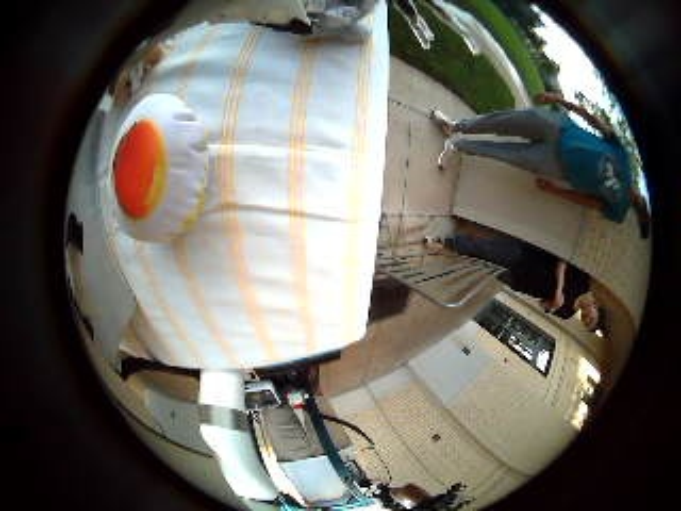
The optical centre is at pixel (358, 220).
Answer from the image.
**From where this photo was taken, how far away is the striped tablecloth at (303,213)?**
15.3 cm

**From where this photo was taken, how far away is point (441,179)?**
123.8 cm

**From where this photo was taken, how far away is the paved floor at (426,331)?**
210.7 cm

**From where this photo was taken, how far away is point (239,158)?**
11.2 cm

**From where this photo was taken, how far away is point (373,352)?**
165.1 cm

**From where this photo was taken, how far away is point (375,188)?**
18.0 cm

